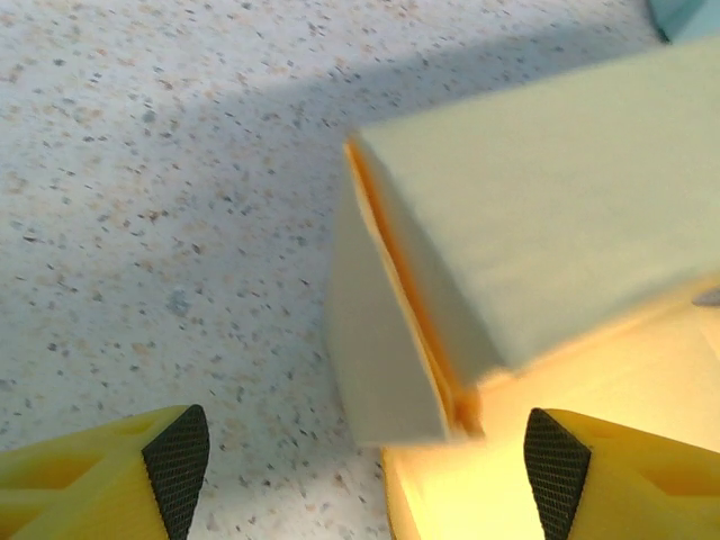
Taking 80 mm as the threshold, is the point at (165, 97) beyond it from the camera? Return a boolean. True
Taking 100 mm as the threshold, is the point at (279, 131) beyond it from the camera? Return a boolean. True
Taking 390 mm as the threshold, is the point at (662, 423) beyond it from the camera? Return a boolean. False
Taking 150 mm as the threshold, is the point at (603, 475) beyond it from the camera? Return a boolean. False
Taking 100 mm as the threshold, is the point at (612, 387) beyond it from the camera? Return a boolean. True
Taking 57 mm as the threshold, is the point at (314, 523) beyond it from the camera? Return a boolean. True
